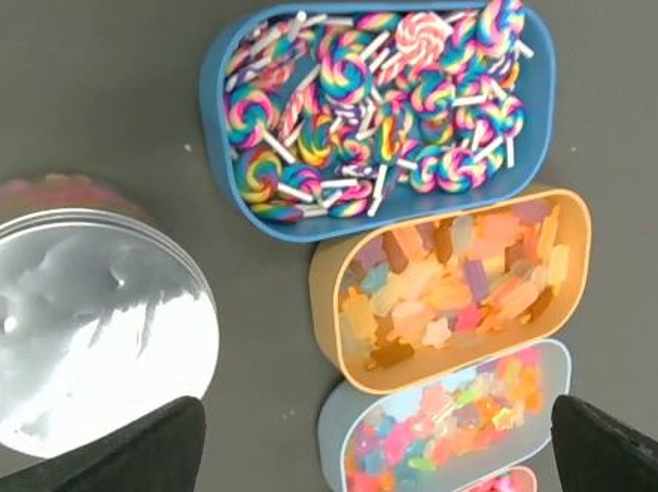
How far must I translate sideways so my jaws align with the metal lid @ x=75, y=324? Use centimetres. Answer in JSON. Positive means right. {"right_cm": -9.5}
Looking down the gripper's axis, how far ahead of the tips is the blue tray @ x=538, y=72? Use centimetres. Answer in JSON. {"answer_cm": 23.7}
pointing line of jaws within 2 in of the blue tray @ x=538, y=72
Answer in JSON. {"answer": false}
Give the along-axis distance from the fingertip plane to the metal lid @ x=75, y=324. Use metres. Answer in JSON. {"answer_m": 0.037}
